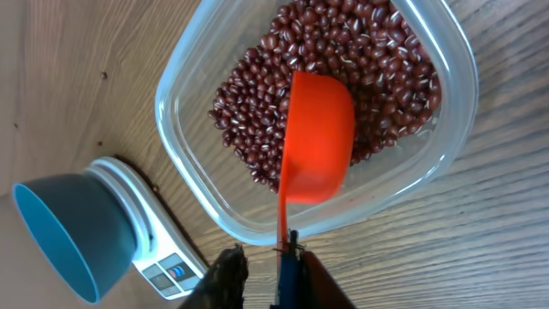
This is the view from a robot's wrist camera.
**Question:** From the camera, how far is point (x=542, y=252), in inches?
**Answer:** About 6.3 in.

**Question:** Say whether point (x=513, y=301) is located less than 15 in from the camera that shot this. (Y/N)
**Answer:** Y

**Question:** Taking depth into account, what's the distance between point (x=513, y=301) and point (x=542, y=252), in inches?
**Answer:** Somewhere around 1.6 in.

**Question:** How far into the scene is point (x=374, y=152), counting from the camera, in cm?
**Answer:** Point (x=374, y=152) sits about 15.6 cm away.

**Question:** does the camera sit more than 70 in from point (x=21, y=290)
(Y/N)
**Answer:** N

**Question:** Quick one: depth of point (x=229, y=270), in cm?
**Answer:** 7.5 cm.

